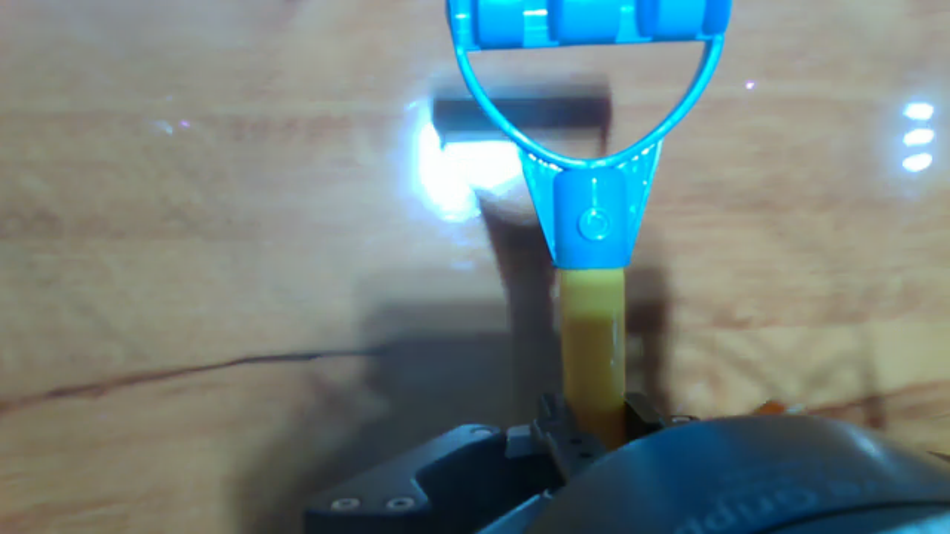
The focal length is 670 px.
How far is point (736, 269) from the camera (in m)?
0.312
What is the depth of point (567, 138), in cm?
30.1
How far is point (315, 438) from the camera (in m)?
0.302
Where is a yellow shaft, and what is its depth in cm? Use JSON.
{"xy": [591, 288], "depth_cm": 15.7}
